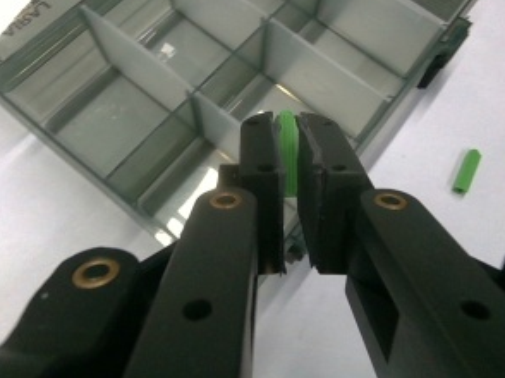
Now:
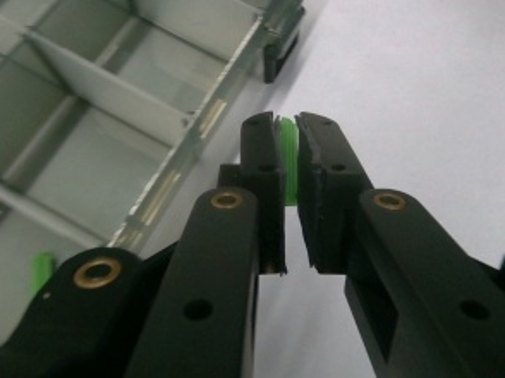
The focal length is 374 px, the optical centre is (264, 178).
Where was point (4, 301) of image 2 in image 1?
hidden
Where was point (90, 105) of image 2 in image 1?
[274, 82]
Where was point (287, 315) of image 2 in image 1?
hidden
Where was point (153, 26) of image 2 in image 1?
[326, 28]
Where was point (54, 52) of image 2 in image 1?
[280, 34]
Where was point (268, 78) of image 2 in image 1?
[423, 83]
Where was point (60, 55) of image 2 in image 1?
[285, 38]
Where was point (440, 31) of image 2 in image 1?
out of view
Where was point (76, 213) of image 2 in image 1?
hidden
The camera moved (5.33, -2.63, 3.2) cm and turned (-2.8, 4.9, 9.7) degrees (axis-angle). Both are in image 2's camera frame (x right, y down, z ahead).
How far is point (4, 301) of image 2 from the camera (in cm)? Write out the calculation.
In image 1: hidden, so can't triangulate
Depth by eye ≈ 13.6 cm
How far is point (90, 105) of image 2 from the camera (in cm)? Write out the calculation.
In image 1: (274, 82)
Lens distortion: small
Without the rotation = (274, 82) rotated by (2.8, -4.9, -9.7) degrees = (224, 64)
Parallax in x = 224 - 90 = 134 px
Pixels from centre = 224 - 264 = -40 px
Depth = (focal length × move right - pixels from centre × move ahead) / parallax = (374 × 5.33 - (-40) × 3.2) / 134 = (1993.42 - (-128)) / 134 = 2121.42 / 134 = 15.8 cm
